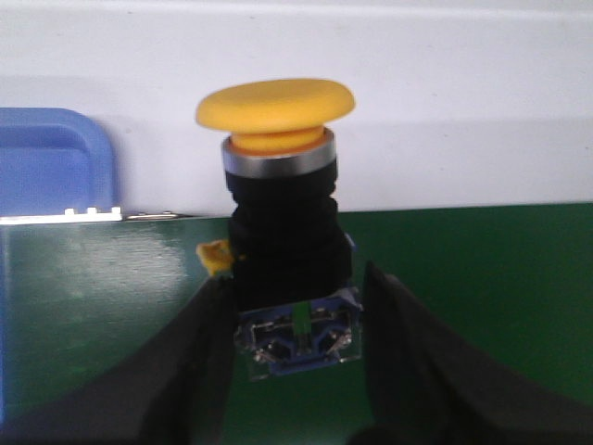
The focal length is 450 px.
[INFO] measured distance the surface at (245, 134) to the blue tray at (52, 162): 0.287 m
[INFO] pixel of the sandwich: not in the image
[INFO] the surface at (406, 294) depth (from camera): 0.103 m
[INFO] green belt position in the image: (482, 278)
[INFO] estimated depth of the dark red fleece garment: not in the image
